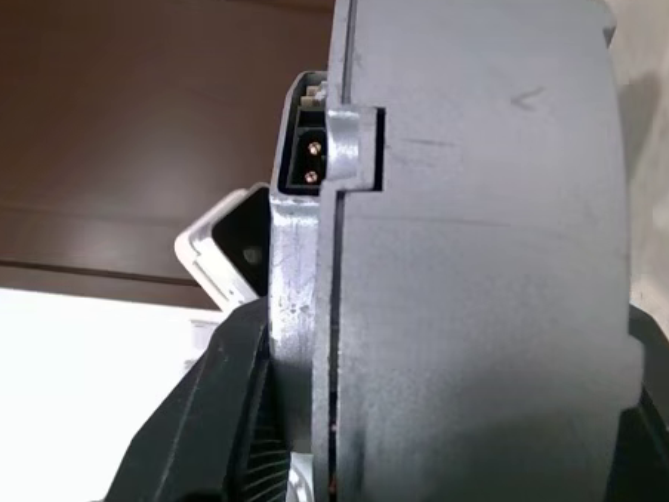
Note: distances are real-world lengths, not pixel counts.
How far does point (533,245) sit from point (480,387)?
The vector from point (480,387) to point (533,245) has a length of 0.017 m.
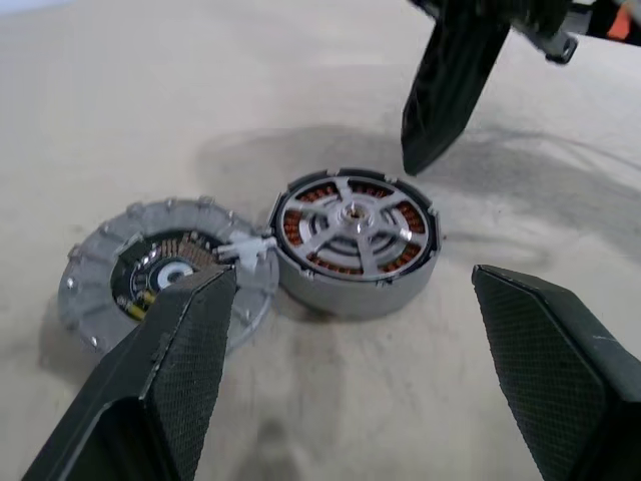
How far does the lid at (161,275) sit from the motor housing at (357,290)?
The vector from the motor housing at (357,290) to the lid at (161,275) has a length of 0.084 m.
